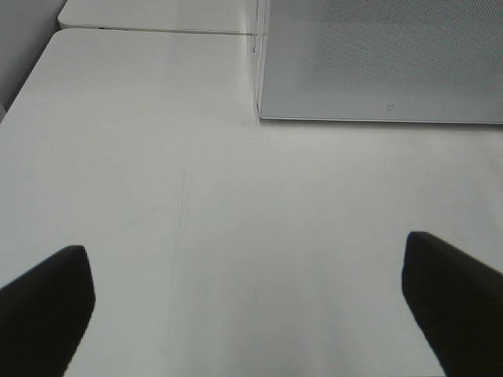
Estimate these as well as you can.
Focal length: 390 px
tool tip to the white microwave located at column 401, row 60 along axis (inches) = 15
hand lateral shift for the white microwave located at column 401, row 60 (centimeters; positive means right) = +18
